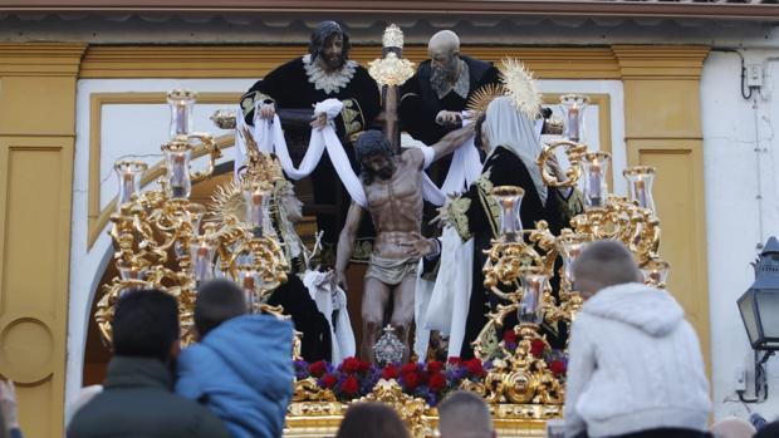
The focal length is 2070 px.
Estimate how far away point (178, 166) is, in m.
11.41
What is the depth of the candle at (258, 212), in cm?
1159.4
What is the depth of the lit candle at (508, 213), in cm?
1146.9
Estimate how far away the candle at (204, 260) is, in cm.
1112.5
